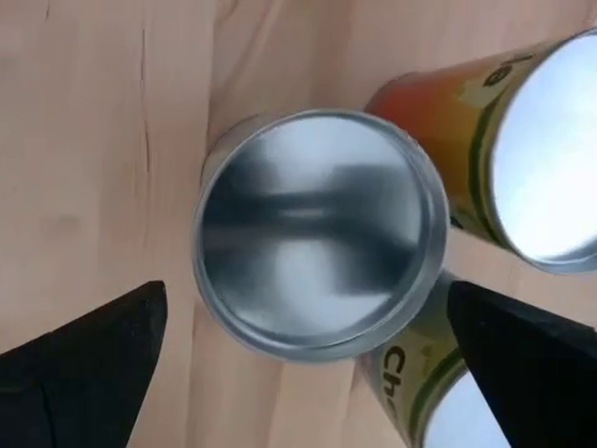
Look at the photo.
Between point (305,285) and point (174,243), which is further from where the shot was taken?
point (174,243)
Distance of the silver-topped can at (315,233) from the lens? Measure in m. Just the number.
0.103
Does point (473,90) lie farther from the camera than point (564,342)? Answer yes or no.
yes
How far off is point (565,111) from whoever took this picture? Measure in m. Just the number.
0.113
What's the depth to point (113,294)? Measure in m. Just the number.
0.192
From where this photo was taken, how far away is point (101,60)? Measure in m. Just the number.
0.167
